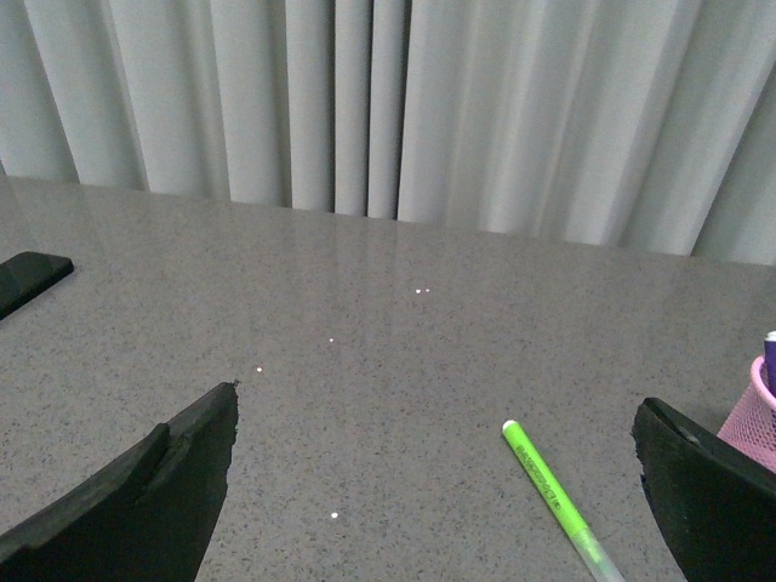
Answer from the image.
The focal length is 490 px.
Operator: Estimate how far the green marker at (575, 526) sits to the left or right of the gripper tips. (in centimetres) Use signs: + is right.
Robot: +11.2
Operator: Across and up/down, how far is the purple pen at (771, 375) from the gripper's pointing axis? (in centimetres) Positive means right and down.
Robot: [+25.0, +13.7]
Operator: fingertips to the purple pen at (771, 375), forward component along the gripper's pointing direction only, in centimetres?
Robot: 17.6
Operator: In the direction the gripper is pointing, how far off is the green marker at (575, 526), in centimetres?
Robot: 11.6
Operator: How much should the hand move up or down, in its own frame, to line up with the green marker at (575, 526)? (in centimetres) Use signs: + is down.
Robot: +21.2
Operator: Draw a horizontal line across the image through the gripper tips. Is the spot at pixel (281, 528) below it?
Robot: yes
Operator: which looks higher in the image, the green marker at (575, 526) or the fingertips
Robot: the fingertips
